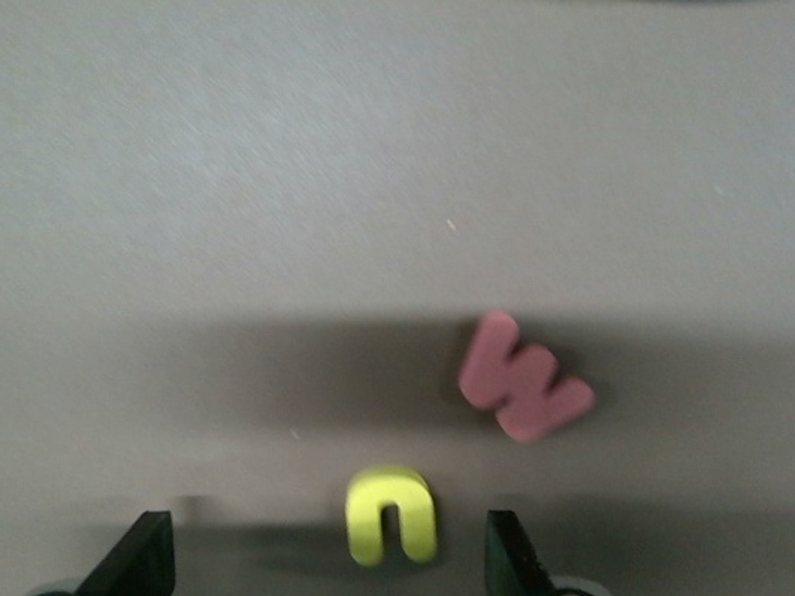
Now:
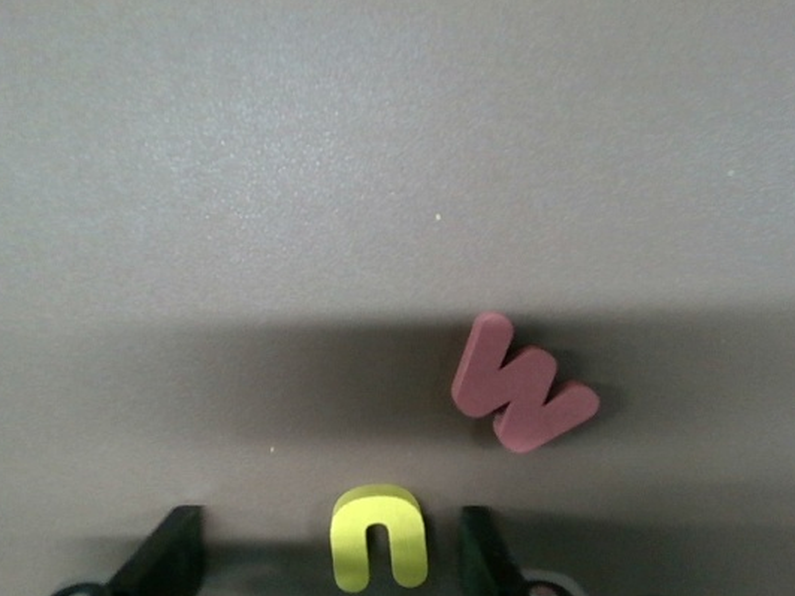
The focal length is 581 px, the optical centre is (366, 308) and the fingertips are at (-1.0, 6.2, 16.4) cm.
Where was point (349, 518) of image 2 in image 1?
[363, 497]
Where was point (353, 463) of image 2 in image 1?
[368, 447]
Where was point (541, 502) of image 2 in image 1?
[541, 486]
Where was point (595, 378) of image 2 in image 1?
[592, 375]
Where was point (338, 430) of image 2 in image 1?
[355, 417]
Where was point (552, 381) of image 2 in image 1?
[552, 377]
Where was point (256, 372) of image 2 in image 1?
[280, 363]
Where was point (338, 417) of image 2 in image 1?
[355, 405]
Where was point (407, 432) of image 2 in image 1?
[418, 420]
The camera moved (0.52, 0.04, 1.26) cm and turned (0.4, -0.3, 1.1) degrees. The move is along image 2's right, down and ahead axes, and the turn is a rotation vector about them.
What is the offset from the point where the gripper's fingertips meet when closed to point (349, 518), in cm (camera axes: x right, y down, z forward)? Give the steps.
In image 1: (363, 497)
Lens distortion: small
Without the rotation = (363, 497) rotated by (-0.4, 0.3, -1.1) degrees = (370, 501)
Disparity in x = 370 - 349 = 21 px
Pixels from centre = 370 - 366 = 4 px
Depth = (focal length * move right - pixels from centre * move ahead) / disparity = (581 * 0.52 - 4 * 1.26) / 21 = (302.12 - 5.04) / 21 = 297.08 / 21 = 14.1 cm
Right of the camera = (x - centre x) * depth / focal length = (349 - 366) * 14.1 / 581 = -0.4 cm
Down from the camera = (y - centre y) * depth / focal length = (518 - 308) * 14.1 / 581 = 5.1 cm
From the fingertips = (right, down, depth) - fingertips = (-0.4, 5.1, 14.1) - (-1.0, 6.2, 16.4) = (0.6, -1.1, -2.3) cm
Between the fingers? maybe
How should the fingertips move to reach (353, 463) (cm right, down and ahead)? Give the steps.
In image 1: (368, 447)
Lens distortion: small
Without the rotation = (368, 447) rotated by (-0.4, 0.3, -1.1) degrees = (374, 451)
Disparity in x = 374 - 353 = 21 px
Pixels from centre = 374 - 366 = 8 px
Depth = (focal length * move right - pixels from centre * move ahead) / disparity = (581 * 0.52 - 8 * 1.26) / 21 = (302.12 - 10.08) / 21 = 292.04 / 21 = 13.9 cm
Right of the camera = (x - centre x) * depth / focal length = (353 - 366) * 13.9 / 581 = -0.3 cm
Down from the camera = (y - centre y) * depth / focal length = (463 - 308) * 13.9 / 581 = 3.7 cm
From the fingertips = (right, down, depth) - fingertips = (-0.3, 3.7, 13.9) - (-1.0, 6.2, 16.4) = (0.7, -2.5, -2.5) cm
Between the fingers? no
